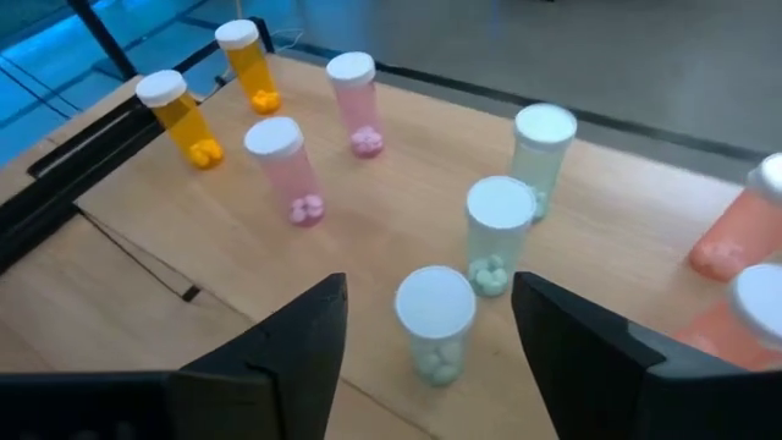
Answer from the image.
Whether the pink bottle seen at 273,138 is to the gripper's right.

No.

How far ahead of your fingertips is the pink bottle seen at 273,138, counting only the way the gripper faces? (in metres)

0.092

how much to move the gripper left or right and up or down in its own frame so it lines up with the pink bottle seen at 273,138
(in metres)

0.071 to the left; 0.026 up

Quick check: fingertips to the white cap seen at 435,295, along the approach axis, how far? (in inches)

0.7

